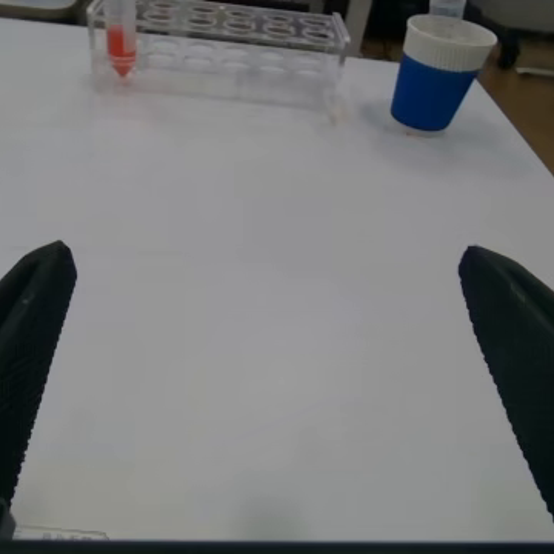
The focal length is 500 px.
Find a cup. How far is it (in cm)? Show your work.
Position in the image: (447, 43)
Edge pixels: (400, 68), (471, 82)
Apparent size = sqrt((471 - 400)^2 + (82 - 68)^2) = 72 px
Actual size: about 6.3 cm
Distance = focal length * actual size / apparent size = 500 * 6.3 / 72 = 43.8 cm
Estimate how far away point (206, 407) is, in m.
0.254
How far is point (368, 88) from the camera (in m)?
0.563
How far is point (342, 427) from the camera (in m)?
0.253
